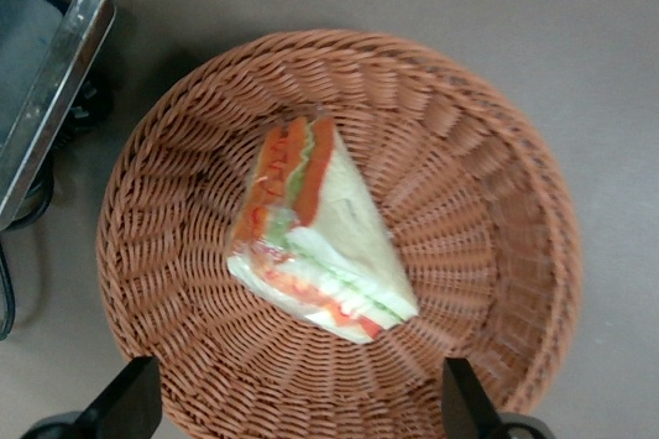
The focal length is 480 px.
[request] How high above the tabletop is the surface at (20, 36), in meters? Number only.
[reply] 0.056
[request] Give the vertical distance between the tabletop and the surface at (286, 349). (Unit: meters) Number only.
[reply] 0.016
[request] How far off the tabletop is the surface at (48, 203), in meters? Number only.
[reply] 0.000
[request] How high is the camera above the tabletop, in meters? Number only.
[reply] 0.324
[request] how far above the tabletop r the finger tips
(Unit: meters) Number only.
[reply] 0.178
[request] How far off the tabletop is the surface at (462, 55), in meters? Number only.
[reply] 0.000
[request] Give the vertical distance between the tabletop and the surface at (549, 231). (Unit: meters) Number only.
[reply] 0.058
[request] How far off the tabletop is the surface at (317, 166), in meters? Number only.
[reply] 0.088
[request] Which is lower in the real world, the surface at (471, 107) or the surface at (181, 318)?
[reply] surface at (181, 318)
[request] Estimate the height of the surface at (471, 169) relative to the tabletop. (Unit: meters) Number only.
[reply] 0.016
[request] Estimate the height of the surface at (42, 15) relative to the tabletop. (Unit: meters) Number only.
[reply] 0.056
